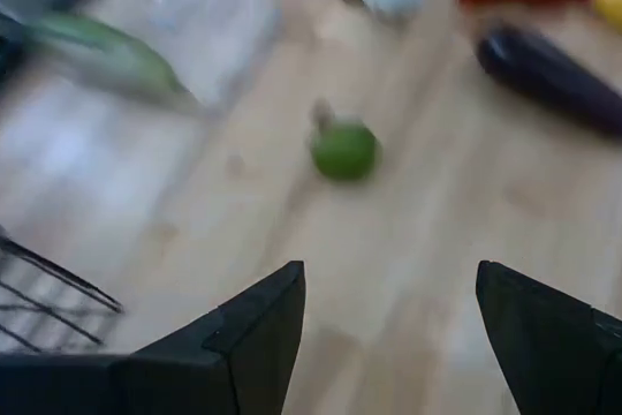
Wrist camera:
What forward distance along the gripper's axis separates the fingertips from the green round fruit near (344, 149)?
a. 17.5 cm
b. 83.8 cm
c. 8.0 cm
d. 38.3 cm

a

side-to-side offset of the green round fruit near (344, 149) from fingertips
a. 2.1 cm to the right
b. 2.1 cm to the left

b

